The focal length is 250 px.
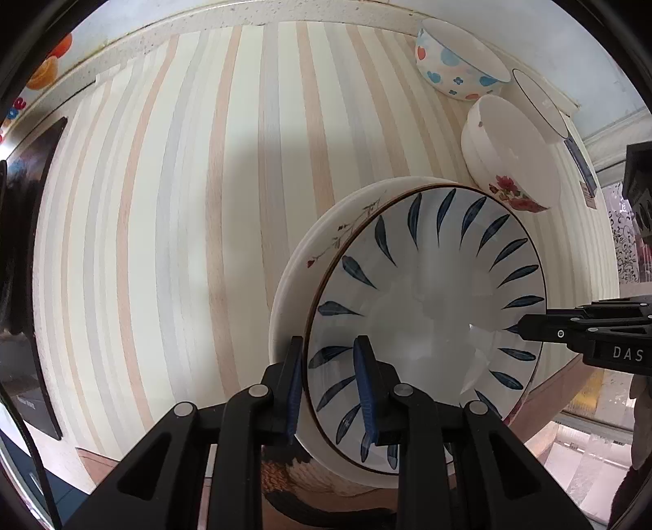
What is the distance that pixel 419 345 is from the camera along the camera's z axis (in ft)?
0.49

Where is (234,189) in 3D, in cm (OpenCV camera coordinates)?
(-6.8, -6.3, 16.2)

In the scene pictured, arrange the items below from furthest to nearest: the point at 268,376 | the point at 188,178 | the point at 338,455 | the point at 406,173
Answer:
the point at 406,173 > the point at 188,178 > the point at 338,455 > the point at 268,376

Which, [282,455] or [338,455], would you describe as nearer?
[338,455]

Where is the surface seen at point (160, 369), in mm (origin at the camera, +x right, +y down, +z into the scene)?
(-121, 66, 142)

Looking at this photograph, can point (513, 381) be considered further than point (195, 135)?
No

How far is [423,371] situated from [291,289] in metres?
0.10

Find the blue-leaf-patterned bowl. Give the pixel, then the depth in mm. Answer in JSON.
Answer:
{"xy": [428, 306], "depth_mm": 152}

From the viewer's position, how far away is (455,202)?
0.425 ft

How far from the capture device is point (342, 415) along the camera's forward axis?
0.394ft

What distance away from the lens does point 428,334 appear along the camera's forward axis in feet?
0.50

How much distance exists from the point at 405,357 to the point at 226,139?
0.21m

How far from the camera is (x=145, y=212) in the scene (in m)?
0.15

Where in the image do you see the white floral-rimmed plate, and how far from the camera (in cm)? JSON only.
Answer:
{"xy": [326, 244], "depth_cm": 11.3}

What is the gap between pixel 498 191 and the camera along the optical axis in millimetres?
161

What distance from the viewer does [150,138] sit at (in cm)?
15.3

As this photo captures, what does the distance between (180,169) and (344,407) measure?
201 millimetres

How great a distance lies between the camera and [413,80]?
20.1cm

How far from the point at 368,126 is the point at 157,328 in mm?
229
